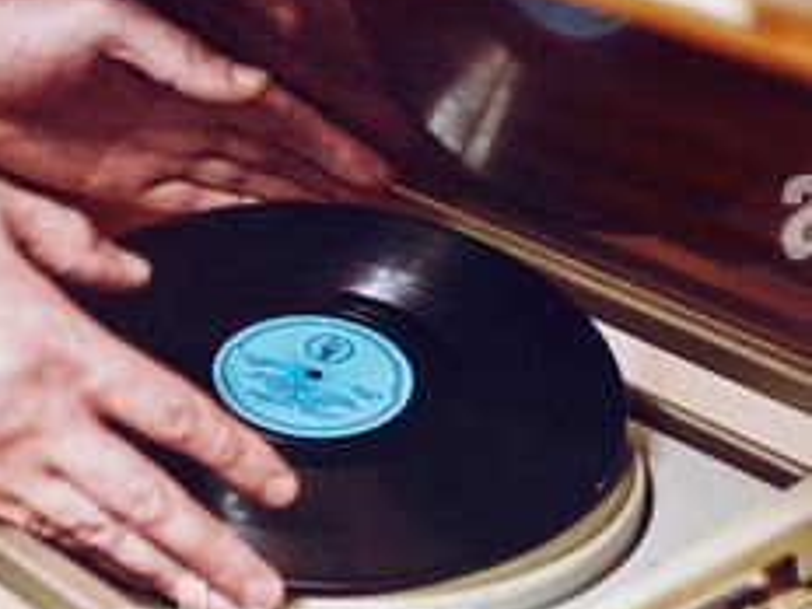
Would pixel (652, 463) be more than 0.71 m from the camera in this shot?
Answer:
yes
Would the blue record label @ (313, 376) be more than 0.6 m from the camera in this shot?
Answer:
yes
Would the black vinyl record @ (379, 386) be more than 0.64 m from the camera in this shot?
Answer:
yes
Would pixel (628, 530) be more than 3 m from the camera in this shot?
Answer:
no
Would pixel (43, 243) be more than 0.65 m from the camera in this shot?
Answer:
yes
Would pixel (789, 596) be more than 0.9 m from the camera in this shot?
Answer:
yes
